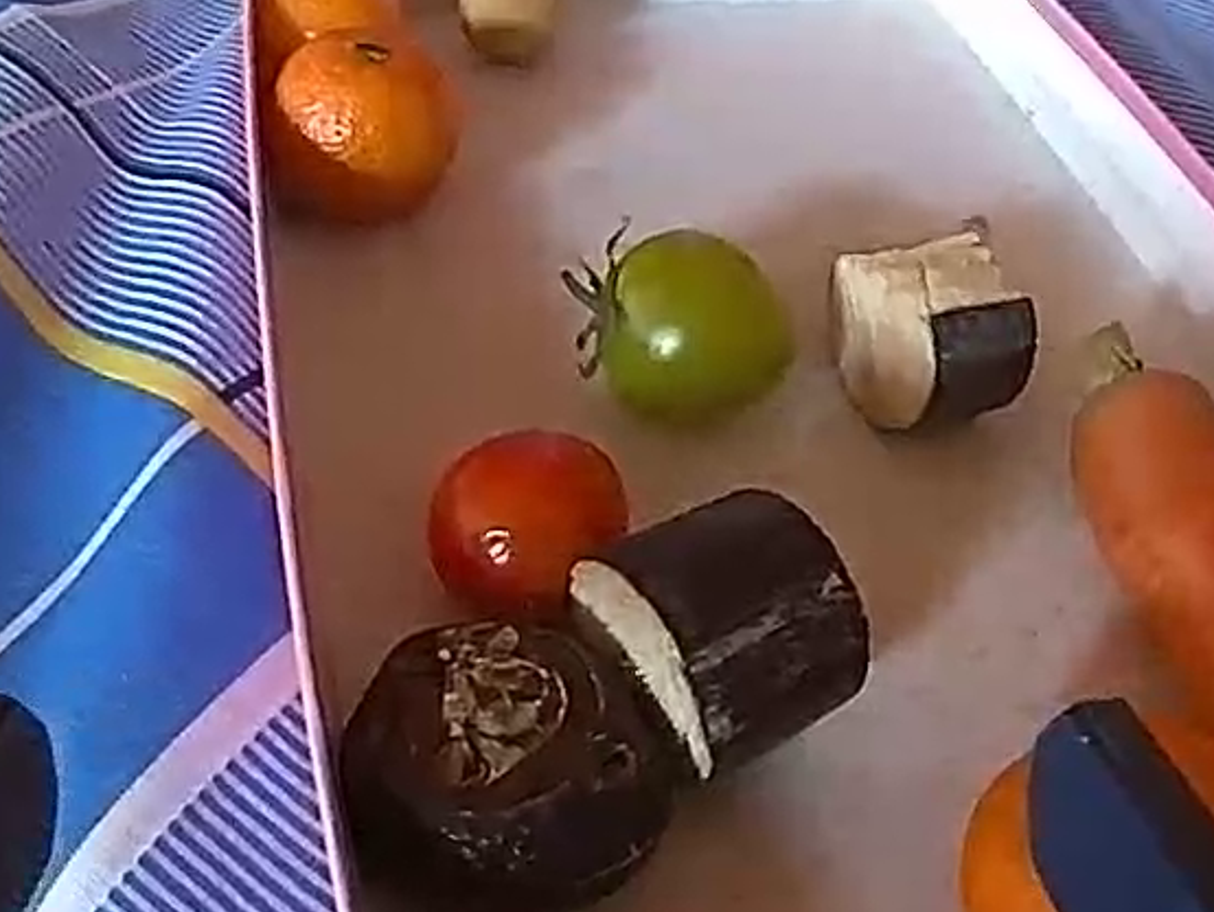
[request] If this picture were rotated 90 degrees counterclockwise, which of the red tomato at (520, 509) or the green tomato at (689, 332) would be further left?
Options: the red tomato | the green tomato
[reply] the green tomato
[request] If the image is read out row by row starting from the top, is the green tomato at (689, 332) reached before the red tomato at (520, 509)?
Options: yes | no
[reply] yes
